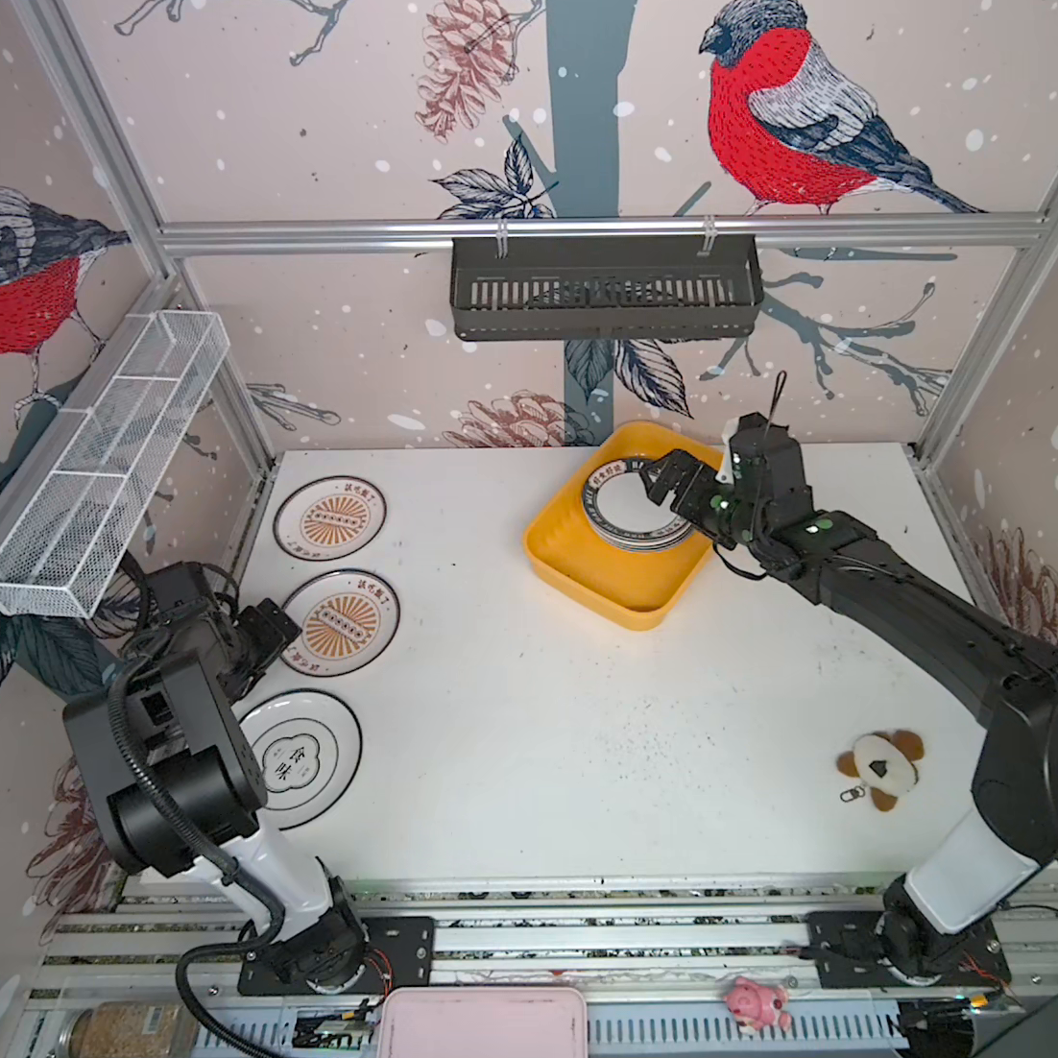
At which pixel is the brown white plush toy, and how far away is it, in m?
(885, 763), 0.844 m
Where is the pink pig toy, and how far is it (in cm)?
(756, 1007), 69.0 cm
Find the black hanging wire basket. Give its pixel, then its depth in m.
(500, 289), 0.951 m
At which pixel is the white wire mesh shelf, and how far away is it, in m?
(108, 449), 0.808 m
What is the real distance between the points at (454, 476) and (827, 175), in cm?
71.0
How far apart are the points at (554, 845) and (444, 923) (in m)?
0.145
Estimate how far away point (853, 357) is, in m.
1.129
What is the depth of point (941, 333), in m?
1.084
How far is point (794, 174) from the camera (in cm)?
91.7
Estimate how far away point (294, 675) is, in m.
0.949
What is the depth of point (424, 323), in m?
1.078
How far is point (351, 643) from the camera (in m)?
0.990
